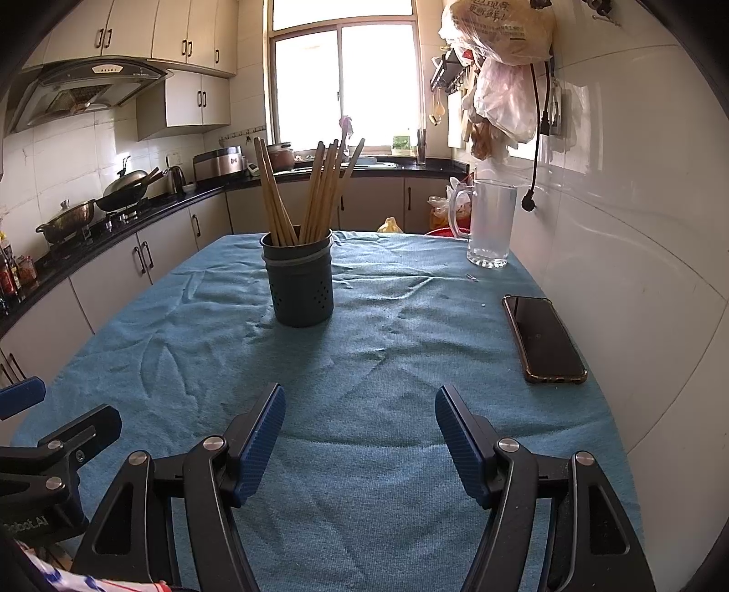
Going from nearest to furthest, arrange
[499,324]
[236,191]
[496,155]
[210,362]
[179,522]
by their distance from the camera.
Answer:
[179,522] → [210,362] → [499,324] → [496,155] → [236,191]

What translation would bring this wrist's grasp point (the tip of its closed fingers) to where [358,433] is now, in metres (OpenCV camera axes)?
(-0.002, 0.057, 0.077)

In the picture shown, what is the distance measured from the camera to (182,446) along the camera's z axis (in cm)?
18.4

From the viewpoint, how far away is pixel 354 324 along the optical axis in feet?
1.072

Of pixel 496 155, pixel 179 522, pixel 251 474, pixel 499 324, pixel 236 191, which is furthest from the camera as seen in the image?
pixel 236 191

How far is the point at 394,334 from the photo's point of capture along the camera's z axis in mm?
309

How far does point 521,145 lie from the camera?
1.932ft

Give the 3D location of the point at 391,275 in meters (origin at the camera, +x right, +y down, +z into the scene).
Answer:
(0.048, -0.061, 0.429)

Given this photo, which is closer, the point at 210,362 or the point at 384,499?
the point at 384,499

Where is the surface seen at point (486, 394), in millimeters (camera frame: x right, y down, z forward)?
(115, 73, 230)

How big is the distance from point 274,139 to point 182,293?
196.8 centimetres

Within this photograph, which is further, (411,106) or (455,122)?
(411,106)

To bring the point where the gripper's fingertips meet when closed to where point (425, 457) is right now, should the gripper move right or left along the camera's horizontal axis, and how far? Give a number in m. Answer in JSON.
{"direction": "right", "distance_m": 0.047}

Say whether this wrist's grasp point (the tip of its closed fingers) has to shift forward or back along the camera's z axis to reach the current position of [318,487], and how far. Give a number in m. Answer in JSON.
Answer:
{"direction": "forward", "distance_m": 0.038}

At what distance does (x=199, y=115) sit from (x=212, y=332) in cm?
192.9

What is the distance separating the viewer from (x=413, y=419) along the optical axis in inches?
8.47

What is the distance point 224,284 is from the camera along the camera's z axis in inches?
16.65

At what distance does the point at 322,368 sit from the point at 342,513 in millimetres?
144

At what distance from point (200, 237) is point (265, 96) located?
1.256 metres

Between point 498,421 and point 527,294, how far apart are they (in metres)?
0.252

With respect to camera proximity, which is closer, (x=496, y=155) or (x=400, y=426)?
(x=400, y=426)

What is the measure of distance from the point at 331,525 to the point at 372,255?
432 millimetres

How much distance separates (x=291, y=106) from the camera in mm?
1678

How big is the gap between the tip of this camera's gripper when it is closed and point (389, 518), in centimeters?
9.8

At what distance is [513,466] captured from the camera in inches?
2.43

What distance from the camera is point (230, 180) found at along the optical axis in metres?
1.516

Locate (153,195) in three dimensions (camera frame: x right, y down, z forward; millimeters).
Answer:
(-1402, -812, 1389)
